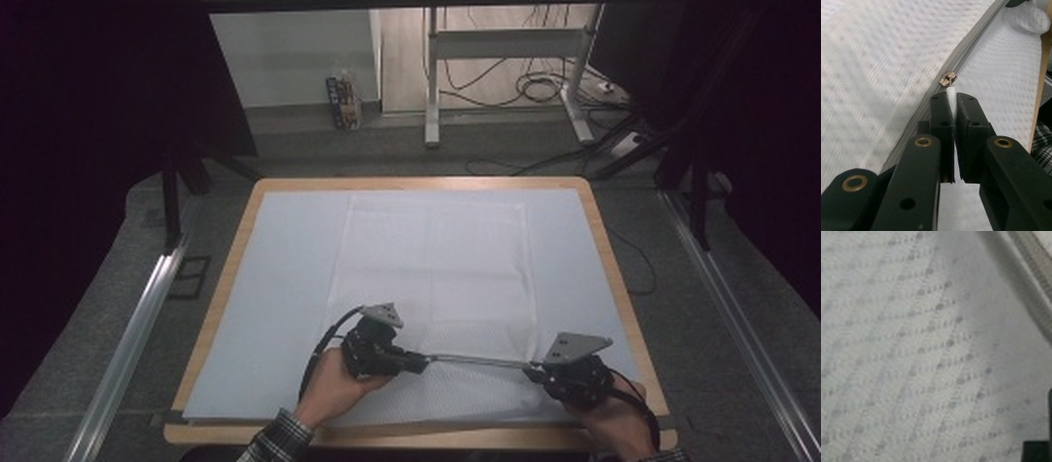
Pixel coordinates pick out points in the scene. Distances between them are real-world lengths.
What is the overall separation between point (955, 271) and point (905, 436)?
5.9 centimetres

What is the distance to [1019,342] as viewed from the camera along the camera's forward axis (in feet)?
0.47

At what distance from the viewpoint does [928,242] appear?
16.8 cm

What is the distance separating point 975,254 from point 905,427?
0.06 m

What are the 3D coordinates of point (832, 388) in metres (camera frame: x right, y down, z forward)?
(-0.029, 0.013, 0.145)

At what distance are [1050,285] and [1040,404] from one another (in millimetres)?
48

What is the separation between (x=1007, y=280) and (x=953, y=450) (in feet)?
0.17

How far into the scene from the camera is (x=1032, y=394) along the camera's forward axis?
0.14 m

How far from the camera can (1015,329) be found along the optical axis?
145 mm

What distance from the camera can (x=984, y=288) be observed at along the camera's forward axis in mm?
152

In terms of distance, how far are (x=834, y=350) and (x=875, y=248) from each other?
0.04m

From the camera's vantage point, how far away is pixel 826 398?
0.471ft

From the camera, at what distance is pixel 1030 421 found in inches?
5.13

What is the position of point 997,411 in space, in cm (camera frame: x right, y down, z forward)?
(1.8, 1.9, 13.5)

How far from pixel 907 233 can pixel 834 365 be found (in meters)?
0.06

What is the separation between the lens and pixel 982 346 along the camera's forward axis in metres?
0.15

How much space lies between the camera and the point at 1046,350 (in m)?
0.14

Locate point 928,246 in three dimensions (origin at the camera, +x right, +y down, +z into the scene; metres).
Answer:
(-0.002, -0.034, 0.167)
